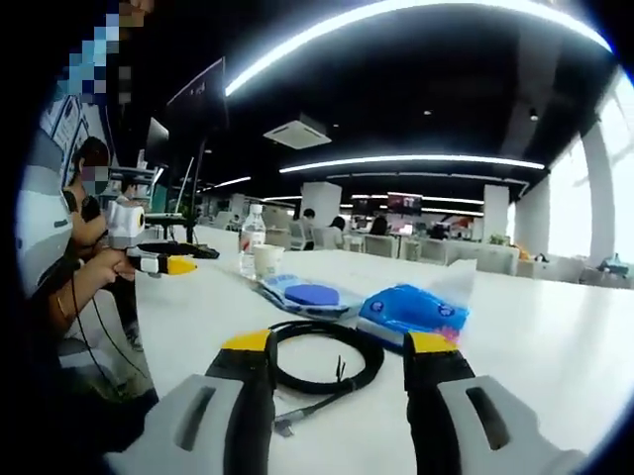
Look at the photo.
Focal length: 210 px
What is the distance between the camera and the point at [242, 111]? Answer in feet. It's 10.1 feet away.
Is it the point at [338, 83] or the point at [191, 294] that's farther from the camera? The point at [338, 83] is the farther one.
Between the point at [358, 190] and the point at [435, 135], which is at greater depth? It's the point at [358, 190].
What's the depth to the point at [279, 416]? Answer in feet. Looks like 0.4 feet.
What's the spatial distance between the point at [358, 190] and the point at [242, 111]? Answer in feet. They're about 11.7 feet apart.
